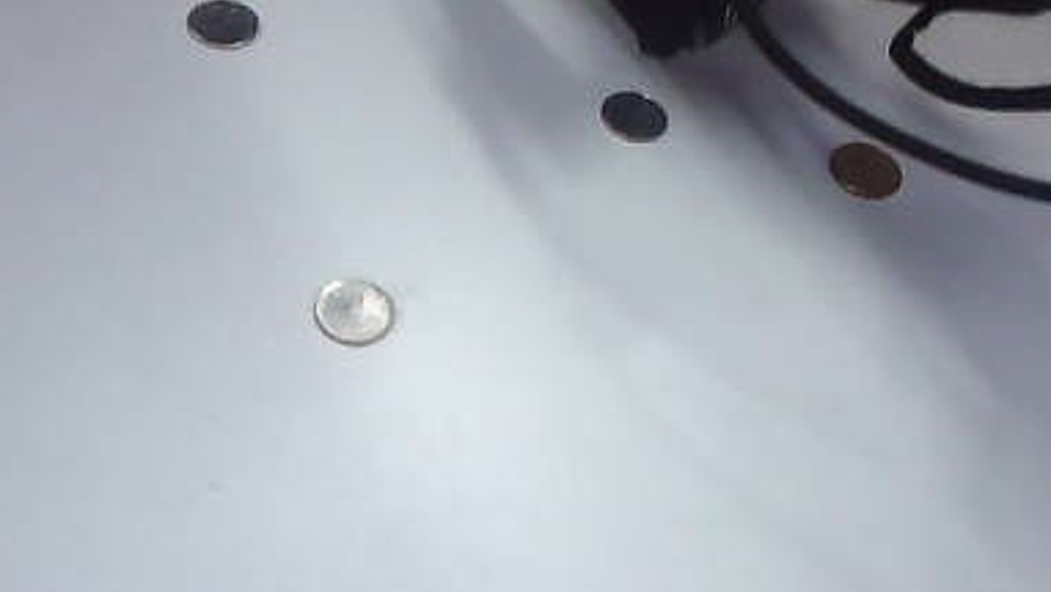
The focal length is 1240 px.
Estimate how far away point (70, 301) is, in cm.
28.4
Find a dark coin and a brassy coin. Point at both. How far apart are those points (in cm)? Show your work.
Dark coin: pixel (634, 117), depth ≈ 34.2 cm
Brassy coin: pixel (865, 172), depth ≈ 34.4 cm
Gap in the image plane ≈ 6.5 cm
Depth gap = 34.4 − 34.2 = 0.2 cm
Straight-line distance = √(gap in the image plane² + depth gap²) = √(6.5² + 0.2²) = 6.5 cm
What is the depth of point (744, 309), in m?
0.312
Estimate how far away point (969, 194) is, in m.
0.346
